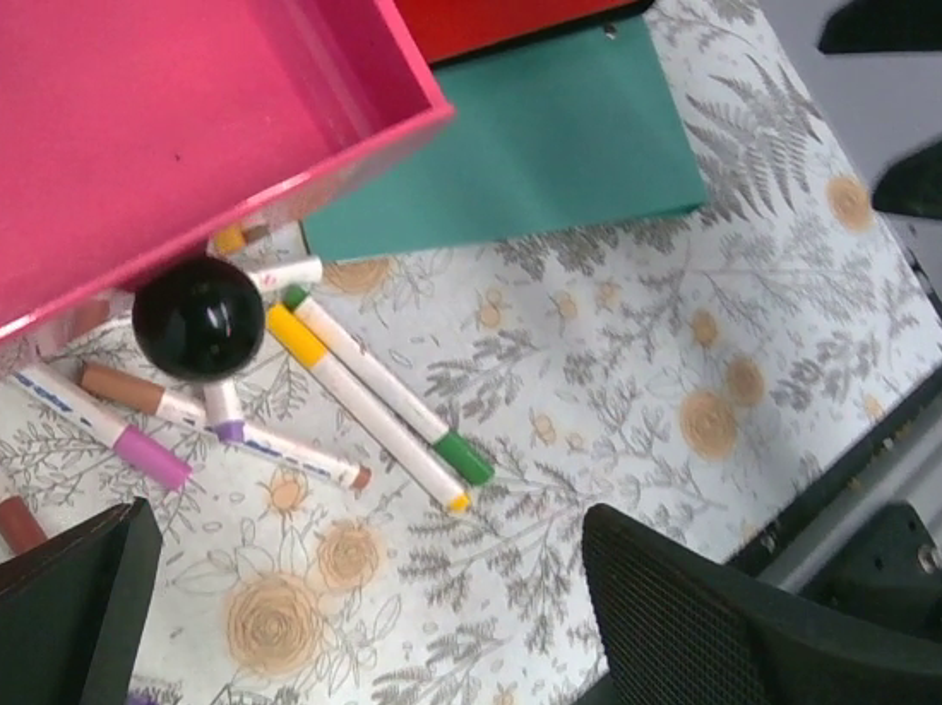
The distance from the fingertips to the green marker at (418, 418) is 7.2 inches.
